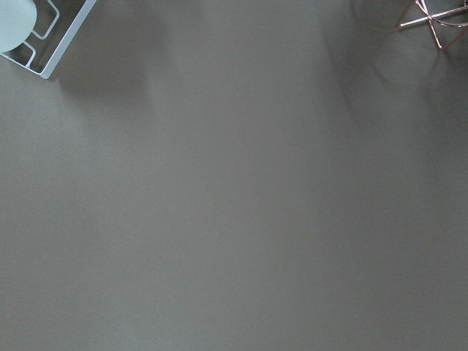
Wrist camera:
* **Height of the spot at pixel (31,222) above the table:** 0.0 cm
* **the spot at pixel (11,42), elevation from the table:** 8.2 cm
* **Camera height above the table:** 40.1 cm
